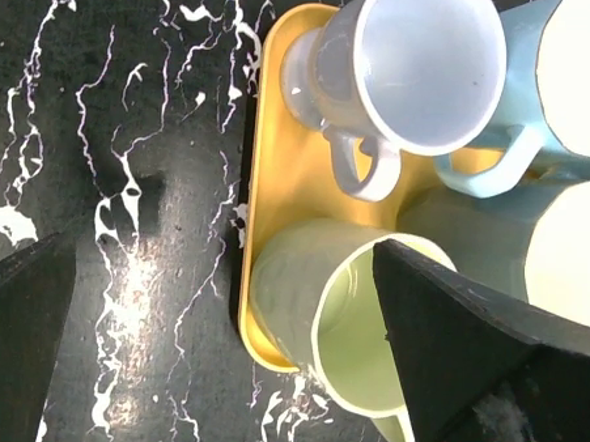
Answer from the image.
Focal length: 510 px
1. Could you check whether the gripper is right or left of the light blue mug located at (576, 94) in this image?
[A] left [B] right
A
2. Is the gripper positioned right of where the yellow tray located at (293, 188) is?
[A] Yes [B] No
B
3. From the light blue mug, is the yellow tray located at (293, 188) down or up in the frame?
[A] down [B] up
A
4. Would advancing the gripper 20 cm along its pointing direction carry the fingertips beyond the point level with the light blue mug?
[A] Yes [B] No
A
